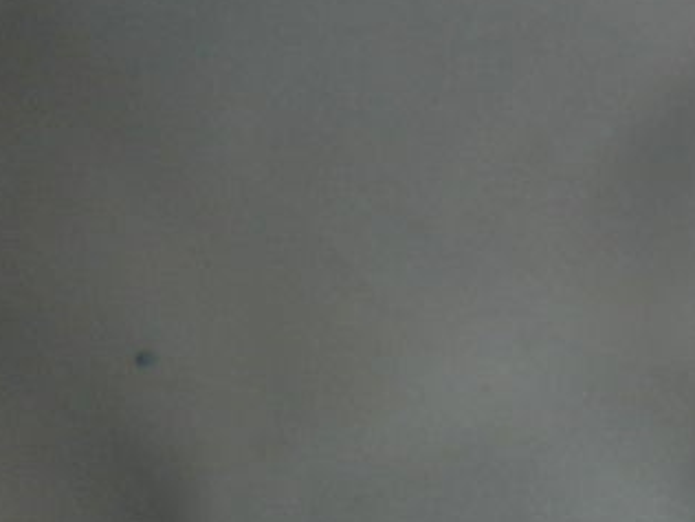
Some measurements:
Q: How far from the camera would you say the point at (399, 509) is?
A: 159 mm
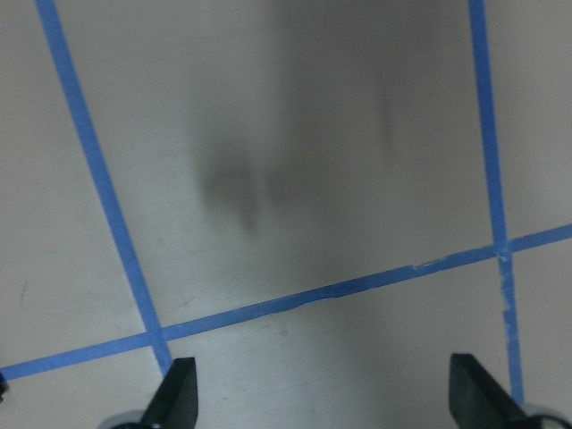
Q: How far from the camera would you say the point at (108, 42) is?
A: 232 mm
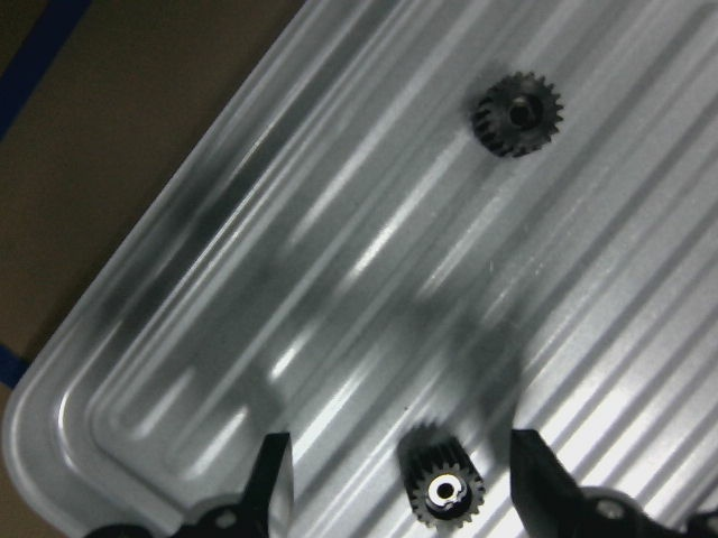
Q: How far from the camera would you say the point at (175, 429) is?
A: 155 mm
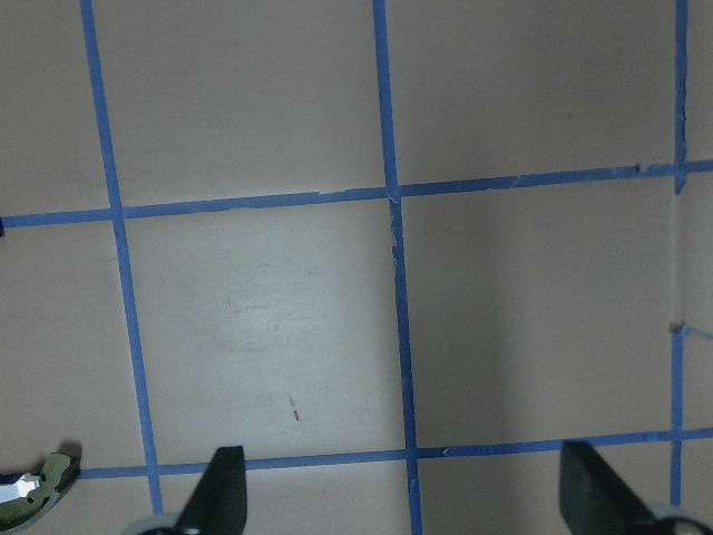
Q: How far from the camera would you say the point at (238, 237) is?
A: 451 mm
